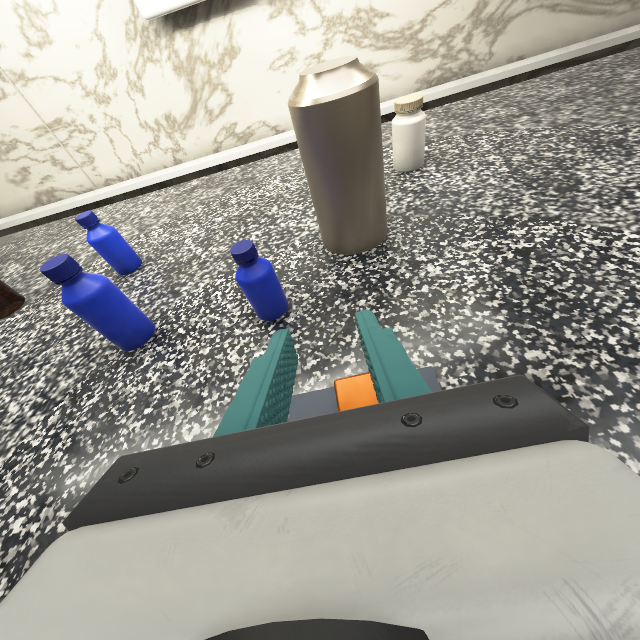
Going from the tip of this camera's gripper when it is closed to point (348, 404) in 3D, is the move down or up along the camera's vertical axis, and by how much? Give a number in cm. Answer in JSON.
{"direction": "down", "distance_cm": 4.7}

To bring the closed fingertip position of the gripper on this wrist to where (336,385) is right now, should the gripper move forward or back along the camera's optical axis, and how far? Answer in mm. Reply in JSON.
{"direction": "forward", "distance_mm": 21}

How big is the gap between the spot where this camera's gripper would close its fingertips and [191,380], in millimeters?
184

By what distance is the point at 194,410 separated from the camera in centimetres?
27.0

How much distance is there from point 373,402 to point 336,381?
0.102ft

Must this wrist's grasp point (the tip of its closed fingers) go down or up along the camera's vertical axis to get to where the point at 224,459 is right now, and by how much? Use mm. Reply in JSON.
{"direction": "down", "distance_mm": 22}

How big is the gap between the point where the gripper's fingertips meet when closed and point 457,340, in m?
0.139

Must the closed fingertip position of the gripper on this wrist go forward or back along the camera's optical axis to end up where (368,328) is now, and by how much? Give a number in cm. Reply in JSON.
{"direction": "back", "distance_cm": 3.8}

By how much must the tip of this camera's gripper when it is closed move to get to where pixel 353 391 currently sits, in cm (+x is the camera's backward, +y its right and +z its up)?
(-1.5, 2.0, -3.9)

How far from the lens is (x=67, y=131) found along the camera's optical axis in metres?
0.738

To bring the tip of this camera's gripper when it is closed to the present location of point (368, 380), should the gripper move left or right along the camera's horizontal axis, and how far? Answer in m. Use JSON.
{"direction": "right", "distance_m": 0.031}

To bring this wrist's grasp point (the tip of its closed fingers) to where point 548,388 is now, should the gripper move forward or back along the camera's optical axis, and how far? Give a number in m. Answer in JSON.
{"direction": "forward", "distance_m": 0.027}

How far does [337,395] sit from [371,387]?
2.5 cm

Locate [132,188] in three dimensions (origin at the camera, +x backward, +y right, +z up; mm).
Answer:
(-797, -526, 369)

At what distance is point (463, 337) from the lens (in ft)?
0.841

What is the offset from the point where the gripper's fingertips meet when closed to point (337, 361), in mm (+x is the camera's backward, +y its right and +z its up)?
(-85, 13, -28)

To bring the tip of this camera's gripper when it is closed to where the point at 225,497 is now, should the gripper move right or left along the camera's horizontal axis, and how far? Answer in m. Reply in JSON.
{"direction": "left", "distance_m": 0.023}

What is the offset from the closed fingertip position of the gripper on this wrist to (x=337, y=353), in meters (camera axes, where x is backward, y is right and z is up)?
(-0.091, 0.013, -0.022)

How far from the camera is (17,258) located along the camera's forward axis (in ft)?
2.135

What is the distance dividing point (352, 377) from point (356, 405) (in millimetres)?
22
